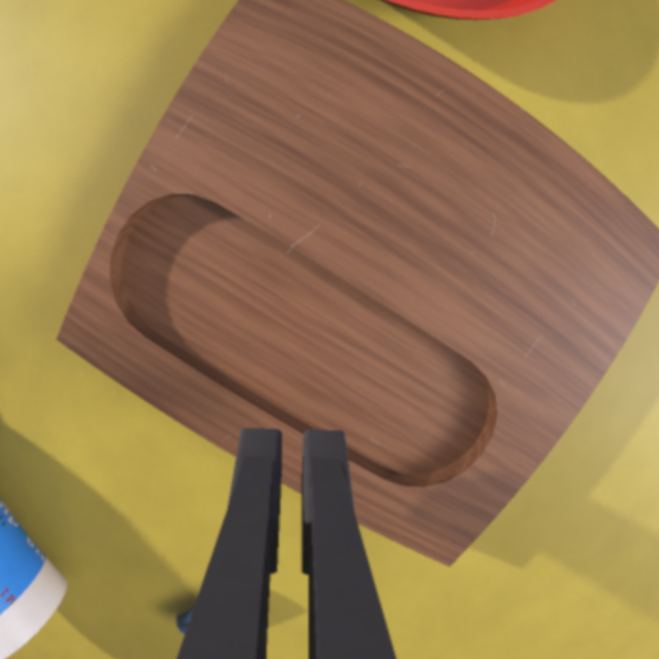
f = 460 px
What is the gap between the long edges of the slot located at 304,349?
0.04 m.
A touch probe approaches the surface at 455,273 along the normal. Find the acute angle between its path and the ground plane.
90 deg.
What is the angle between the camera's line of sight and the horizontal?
78 deg.
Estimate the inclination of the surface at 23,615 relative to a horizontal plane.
69 deg.
